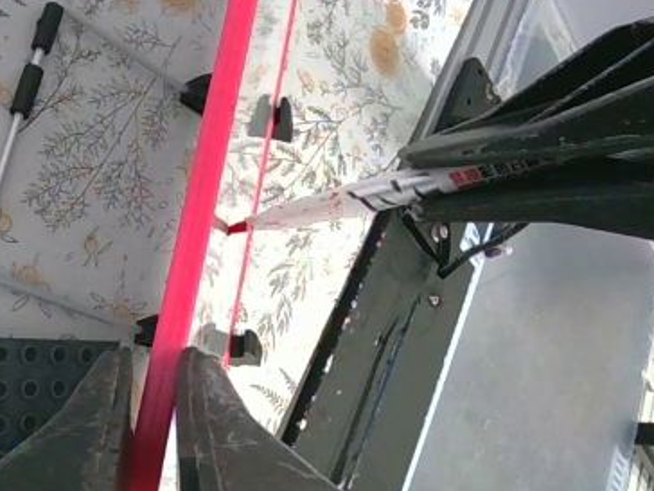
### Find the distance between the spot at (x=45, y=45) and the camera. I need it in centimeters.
Approximately 37.8cm.

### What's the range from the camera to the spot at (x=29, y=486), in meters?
Approximately 0.077m.

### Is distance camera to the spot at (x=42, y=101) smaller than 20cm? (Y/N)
N.

